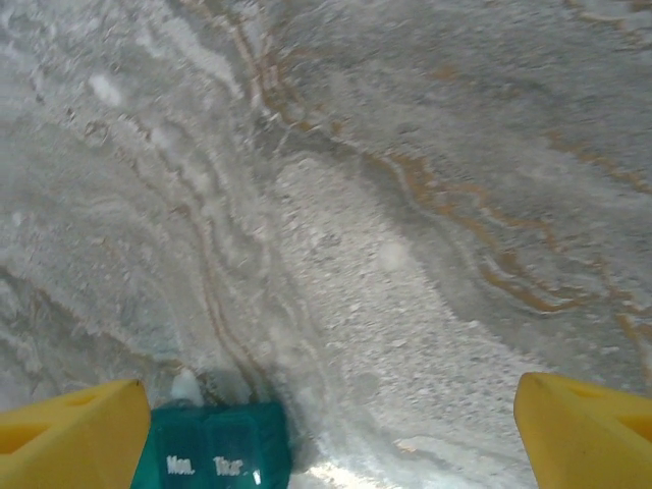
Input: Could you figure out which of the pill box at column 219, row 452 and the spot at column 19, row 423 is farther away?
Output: the pill box at column 219, row 452
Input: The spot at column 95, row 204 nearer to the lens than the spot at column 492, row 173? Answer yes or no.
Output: no
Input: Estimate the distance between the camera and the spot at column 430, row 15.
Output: 16 centimeters
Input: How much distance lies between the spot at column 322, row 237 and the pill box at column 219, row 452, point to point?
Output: 10 centimeters
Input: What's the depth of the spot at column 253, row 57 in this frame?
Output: 19 centimeters
